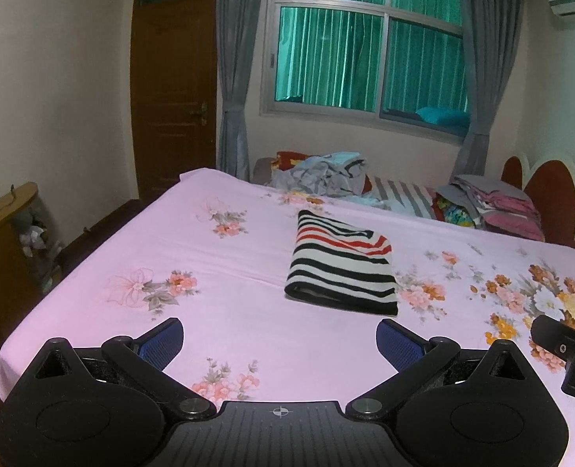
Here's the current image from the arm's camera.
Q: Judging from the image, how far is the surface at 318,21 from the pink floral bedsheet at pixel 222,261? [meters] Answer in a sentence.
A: Between the surface at 318,21 and the pink floral bedsheet at pixel 222,261, the distance is 2.127 m.
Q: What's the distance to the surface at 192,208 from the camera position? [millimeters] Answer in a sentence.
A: The surface at 192,208 has a depth from the camera of 767 mm.
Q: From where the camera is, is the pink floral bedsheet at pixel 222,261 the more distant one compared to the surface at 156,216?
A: No
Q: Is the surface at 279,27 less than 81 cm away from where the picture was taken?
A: No
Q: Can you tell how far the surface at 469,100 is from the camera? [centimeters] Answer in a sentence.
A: Along the camera's viewing axis, the surface at 469,100 is 177.8 cm out.
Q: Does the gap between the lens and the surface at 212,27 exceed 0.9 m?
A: Yes
